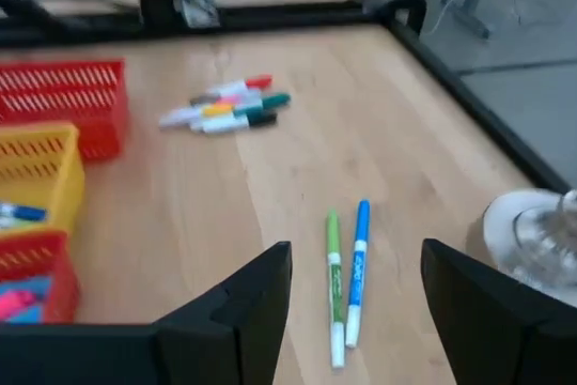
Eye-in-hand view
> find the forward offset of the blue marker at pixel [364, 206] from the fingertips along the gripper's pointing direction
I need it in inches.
7.9in
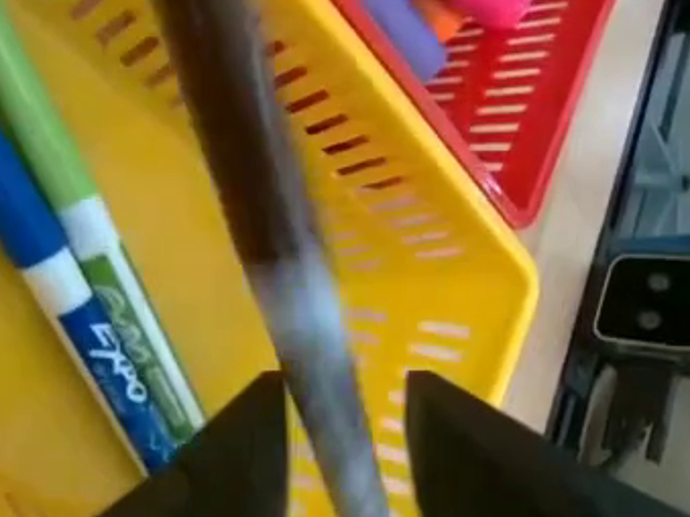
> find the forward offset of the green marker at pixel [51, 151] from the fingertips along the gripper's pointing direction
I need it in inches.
1.6in
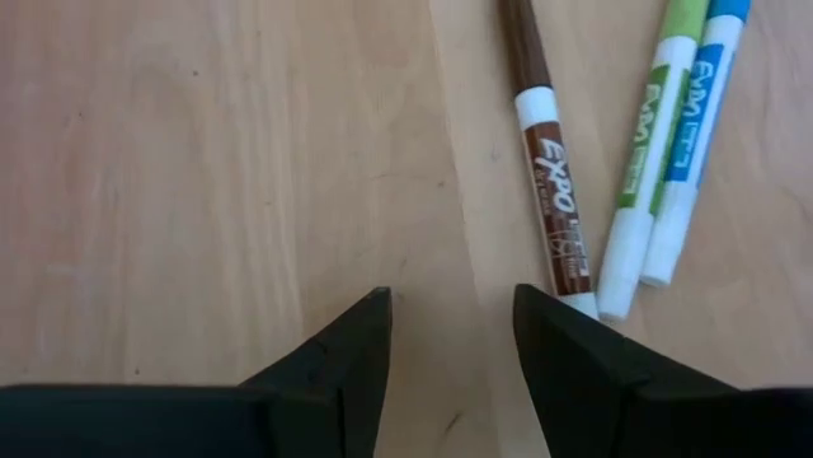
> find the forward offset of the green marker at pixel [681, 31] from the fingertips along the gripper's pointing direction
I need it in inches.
1.7in
